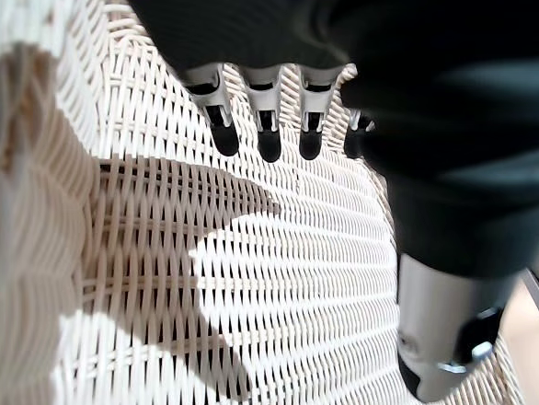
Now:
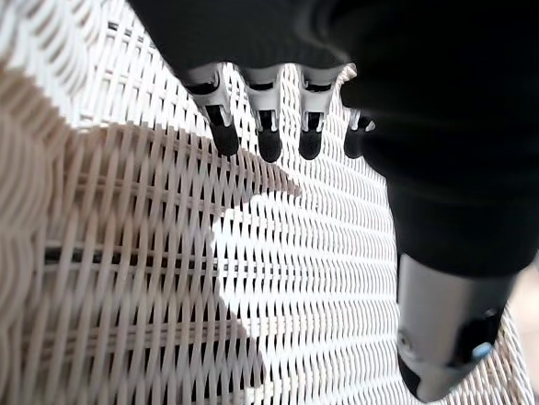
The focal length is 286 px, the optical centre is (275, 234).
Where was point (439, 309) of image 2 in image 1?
on the gripper
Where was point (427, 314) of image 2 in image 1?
on the gripper
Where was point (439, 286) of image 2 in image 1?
on the gripper
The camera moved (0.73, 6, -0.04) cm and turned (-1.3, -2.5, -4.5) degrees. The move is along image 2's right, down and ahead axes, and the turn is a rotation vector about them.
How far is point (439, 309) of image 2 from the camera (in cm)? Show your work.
In image 1: it moves with the camera, so can't triangulate
Depth by eye ≈ 6.9 cm
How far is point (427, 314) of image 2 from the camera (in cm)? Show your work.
In image 1: it moves with the camera, so can't triangulate
Depth by eye ≈ 7.2 cm
